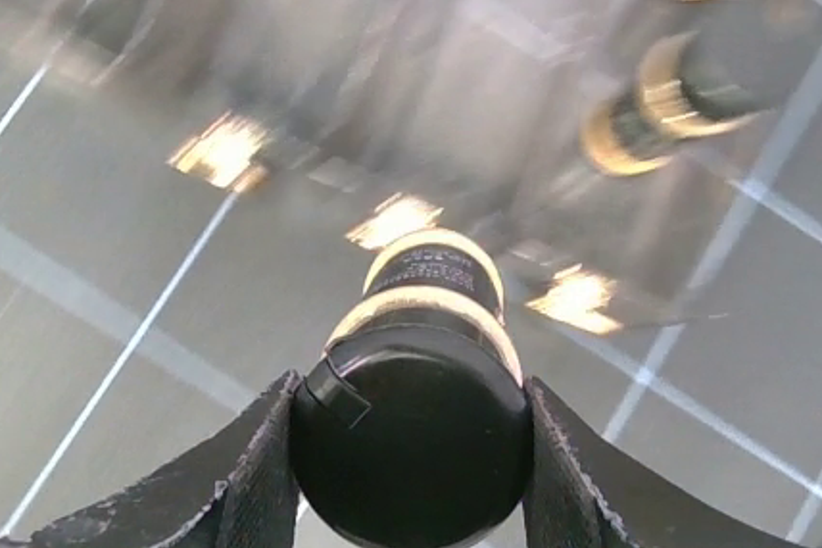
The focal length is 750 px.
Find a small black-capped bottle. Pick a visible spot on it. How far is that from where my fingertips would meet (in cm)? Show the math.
Where the fingertips would meet: at (413, 390), depth ≈ 14.9 cm
Small black-capped bottle: at (410, 414), depth ≈ 12.3 cm
Ahead = object depth - fingertip depth = 12.3 - 14.9 = -2.6 cm
Right of the fingertips ≈ 0.0 cm
Down from the fingertips ≈ 0.1 cm
Straight-line distance = √(ahead² + right² + down²) = √((-2.6)² + 0.0² + 0.1²) = 2.6 cm
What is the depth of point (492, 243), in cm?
35.6
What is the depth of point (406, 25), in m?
0.360
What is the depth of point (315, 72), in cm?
35.4
